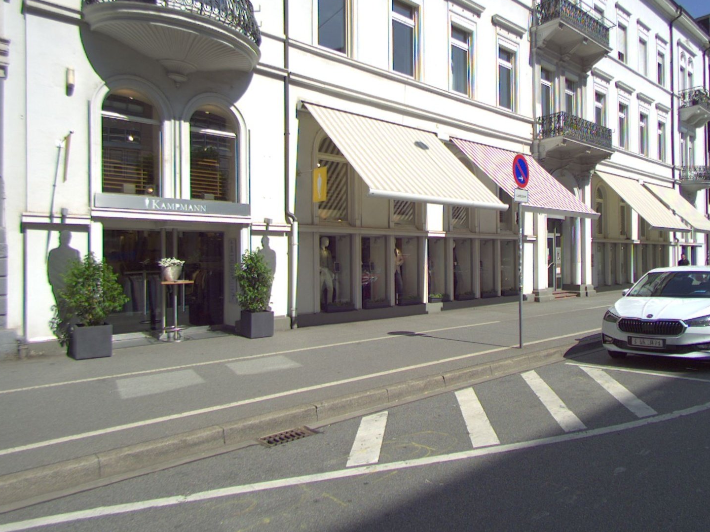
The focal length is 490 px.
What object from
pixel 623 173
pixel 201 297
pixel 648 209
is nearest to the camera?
pixel 201 297

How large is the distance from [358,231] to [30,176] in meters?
6.67

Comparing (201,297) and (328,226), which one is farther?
(201,297)

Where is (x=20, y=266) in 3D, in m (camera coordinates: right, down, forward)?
(-5.30, 0.01, 8.09)

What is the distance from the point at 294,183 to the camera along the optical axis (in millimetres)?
11086

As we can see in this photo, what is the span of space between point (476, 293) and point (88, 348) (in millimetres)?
10630

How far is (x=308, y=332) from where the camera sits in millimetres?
10457

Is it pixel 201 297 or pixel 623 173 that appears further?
pixel 623 173

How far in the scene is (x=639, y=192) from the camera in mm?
20428

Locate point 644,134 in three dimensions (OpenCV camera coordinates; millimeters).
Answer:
(14780, -6467, 24060)

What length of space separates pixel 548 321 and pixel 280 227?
267 inches

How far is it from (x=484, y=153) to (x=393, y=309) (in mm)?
5394

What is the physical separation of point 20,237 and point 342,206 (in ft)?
22.7

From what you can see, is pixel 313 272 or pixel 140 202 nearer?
pixel 140 202

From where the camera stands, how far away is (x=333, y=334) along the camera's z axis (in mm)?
10085

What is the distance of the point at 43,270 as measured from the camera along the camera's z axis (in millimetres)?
8222

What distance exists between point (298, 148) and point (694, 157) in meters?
27.6

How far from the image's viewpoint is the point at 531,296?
1682 centimetres

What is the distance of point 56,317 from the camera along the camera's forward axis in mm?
8343

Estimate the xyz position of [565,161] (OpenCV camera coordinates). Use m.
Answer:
(8.03, -3.83, 18.16)

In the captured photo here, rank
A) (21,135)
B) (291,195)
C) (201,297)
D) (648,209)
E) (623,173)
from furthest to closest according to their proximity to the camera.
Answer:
(623,173)
(648,209)
(201,297)
(291,195)
(21,135)

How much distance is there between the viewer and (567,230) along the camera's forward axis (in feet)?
63.9

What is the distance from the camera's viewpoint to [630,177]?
70.7ft
